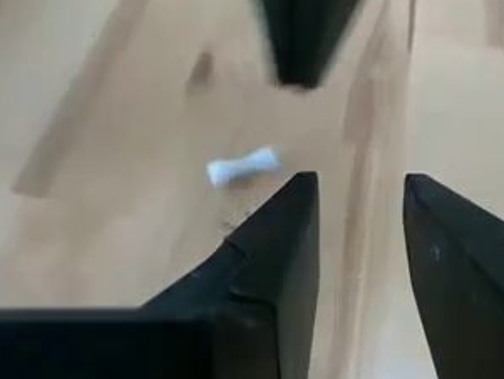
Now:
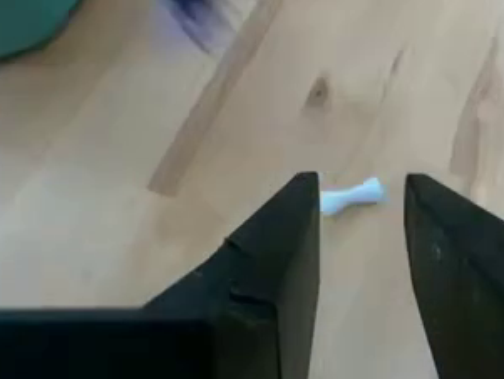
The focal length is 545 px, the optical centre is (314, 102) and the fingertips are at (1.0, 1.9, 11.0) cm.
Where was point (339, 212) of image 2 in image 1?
[230, 181]
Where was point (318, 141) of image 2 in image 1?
[205, 118]
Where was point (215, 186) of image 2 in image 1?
[92, 180]
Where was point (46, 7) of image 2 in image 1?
out of view
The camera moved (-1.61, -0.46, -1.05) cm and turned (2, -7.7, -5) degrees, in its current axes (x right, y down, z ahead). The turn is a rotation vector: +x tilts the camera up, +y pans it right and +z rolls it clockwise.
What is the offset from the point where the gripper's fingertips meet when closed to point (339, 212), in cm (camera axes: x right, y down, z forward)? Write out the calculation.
In image 1: (230, 181)
Lens distortion: small
Without the rotation = (230, 181) rotated by (-2, 7.7, 5) degrees = (296, 195)
Parallax in x = 296 - 339 = -43 px
Pixels from centre = 296 - 314 = -18 px
Depth = (focal length * move right - pixels from centre * move ahead) / parallax = (545 * (-1.61) - (-18) * (-1.05)) / (-43) = (-877.45 - 18.9) / (-43) = -896.35 / (-43) = 20.8 cm
Right of the camera = (x - centre x) * depth / focal length = (339 - 314) * 20.8 / 545 = 1.0 cm
Down from the camera = (y - centre y) * depth / focal length = (212 - 102) * 20.8 / 545 = 4.2 cm
Offset = (right, down, depth) - fingertips = (1.0, 4.2, 20.8) - (1.0, 1.9, 11.0) = (0.0, 2.3, 9.8) cm
Would the fingertips close on that exact spot? no
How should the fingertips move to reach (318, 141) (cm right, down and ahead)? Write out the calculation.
In image 1: (205, 118)
Lens distortion: small
Without the rotation = (205, 118) rotated by (-2, 7.7, 5) degrees = (278, 130)
Parallax in x = 278 - 318 = -40 px
Pixels from centre = 278 - 314 = -36 px
Depth = (focal length * move right - pixels from centre * move ahead) / parallax = (545 * (-1.61) - (-36) * (-1.05)) / (-40) = (-877.45 - 37.8) / (-40) = -915.25 / (-40) = 22.9 cm
Right of the camera = (x - centre x) * depth / focal length = (318 - 314) * 22.9 / 545 = 0.2 cm
Down from the camera = (y - centre y) * depth / focal length = (141 - 102) * 22.9 / 545 = 1.6 cm
Offset = (right, down, depth) - fingertips = (0.2, 1.6, 22.9) - (1.0, 1.9, 11.0) = (-0.8, -0.3, 11.9) cm
Would the fingertips close on that exact spot? no
